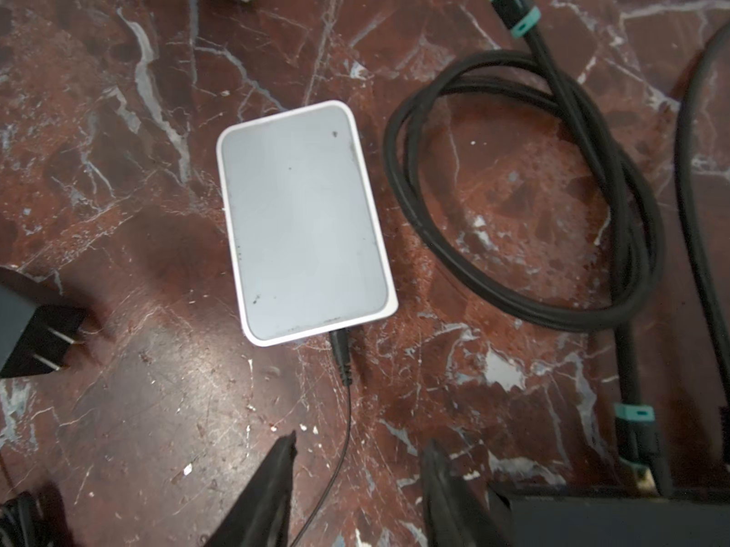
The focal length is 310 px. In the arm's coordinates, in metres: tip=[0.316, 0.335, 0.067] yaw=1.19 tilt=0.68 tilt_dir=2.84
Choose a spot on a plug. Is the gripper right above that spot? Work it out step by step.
Plug: at (0, 320)
Spot straight below the gripper: (357, 412)
Gap right in the image ≈ -0.164 m
Gap up in the image ≈ 0.041 m
Image right, in the arm's axes = (cos(yaw), sin(yaw)) = (cos(1.19), sin(1.19)) = (0.372, 0.928)
Image up, in the arm's axes = (-sin(yaw), cos(yaw)) = (-0.928, 0.372)
Move = gap right × image right + gap up × image up = -0.164 × (0.372, 0.928) + 0.041 × (-0.928, 0.372) = (-0.099, -0.137) m
New position = tip + move = (0.316, 0.335) + (-0.099, -0.137) = (0.217, 0.198) m
Length of the move = √((-0.099)² + (-0.137)²) = 0.169 m
Lined up (within 0.02 m)? 0.169 ≥ 0.02, so no
